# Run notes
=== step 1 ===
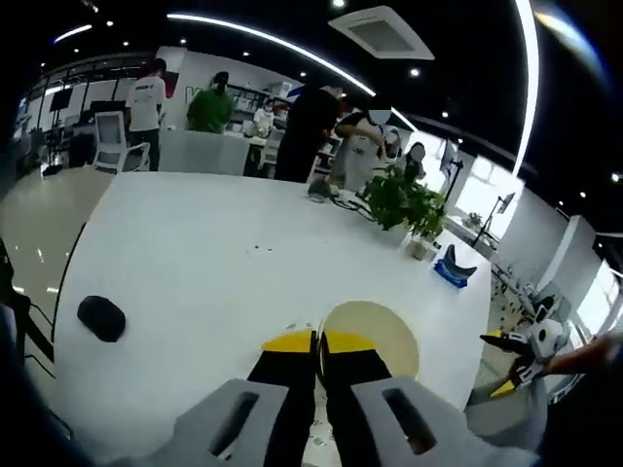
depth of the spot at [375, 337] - 12 cm.
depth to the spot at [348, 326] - 12 cm.
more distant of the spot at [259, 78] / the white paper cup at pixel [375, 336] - The spot at [259, 78].
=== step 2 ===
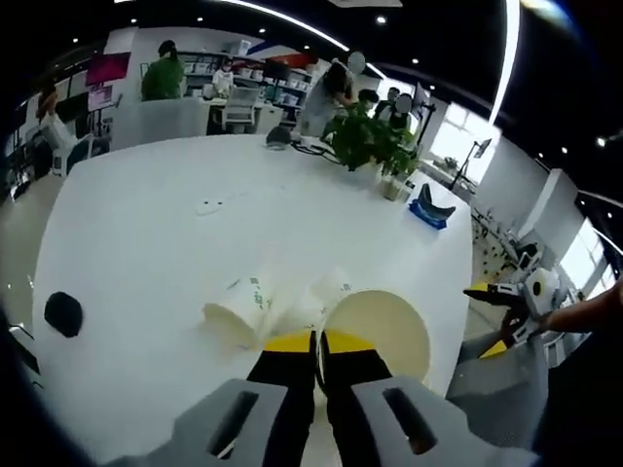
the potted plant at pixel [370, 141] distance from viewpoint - 63 cm.
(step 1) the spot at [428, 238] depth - 78 cm.
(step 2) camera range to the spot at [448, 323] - 34 cm.
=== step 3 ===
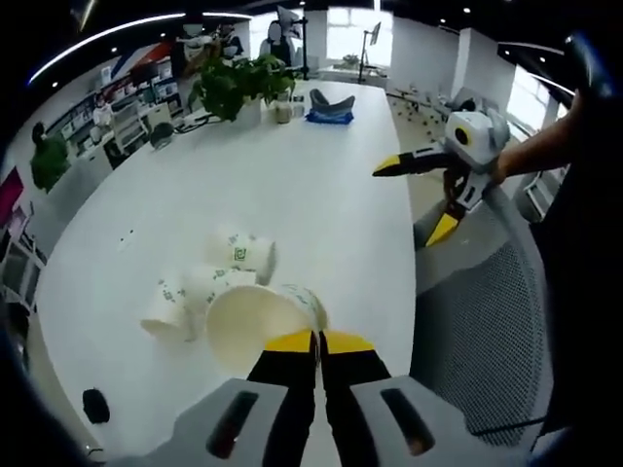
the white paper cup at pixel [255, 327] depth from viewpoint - 11 cm.
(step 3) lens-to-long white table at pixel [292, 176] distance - 45 cm.
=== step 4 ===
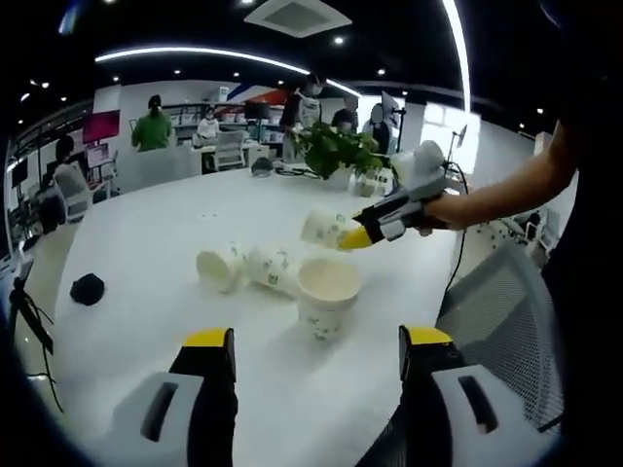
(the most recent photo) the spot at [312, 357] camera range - 22 cm.
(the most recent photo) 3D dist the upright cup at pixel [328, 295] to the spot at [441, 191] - 21 cm.
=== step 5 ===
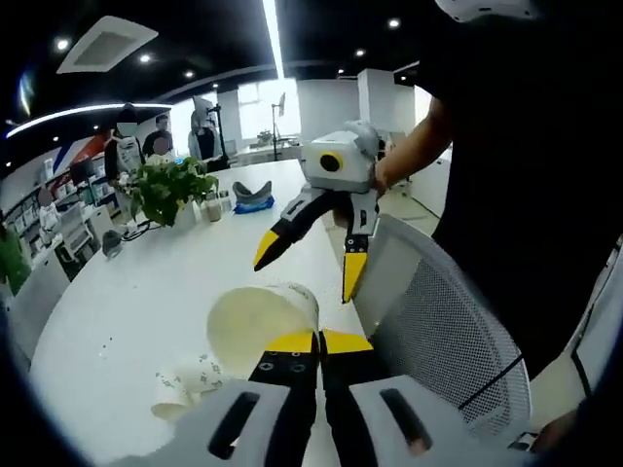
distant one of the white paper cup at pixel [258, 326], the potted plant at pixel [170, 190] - The potted plant.
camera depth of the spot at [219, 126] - 192 cm.
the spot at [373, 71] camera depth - 371 cm.
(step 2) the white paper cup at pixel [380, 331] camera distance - 11 cm.
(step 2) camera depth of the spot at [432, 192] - 122 cm.
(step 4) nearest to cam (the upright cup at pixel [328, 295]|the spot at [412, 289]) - The upright cup at pixel [328, 295].
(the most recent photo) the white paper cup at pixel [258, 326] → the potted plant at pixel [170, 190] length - 72 cm.
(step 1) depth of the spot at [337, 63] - 327 cm.
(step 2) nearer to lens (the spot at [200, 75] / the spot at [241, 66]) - The spot at [200, 75].
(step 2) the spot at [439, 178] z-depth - 288 cm.
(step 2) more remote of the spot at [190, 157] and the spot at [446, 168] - The spot at [446, 168].
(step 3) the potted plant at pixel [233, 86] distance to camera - 48 cm.
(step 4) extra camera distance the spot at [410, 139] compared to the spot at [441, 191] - 454 cm.
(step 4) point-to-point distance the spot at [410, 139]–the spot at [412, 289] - 569 cm.
